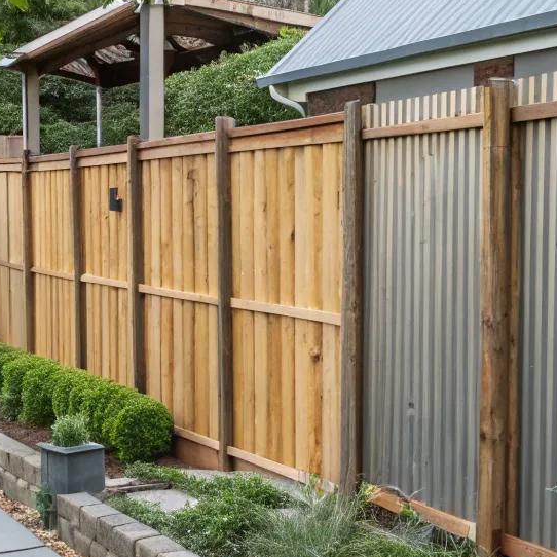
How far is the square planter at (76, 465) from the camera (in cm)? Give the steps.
Endpoints: (40, 468), (105, 468)
Actual size: about 34.5 cm
Size in pixels = 105 - 40 = 65 px
Focal length: about 1090 px
Depth = focal length * actual size / size in pixels = 1090 * 34.5 / 65 = 578.5 cm
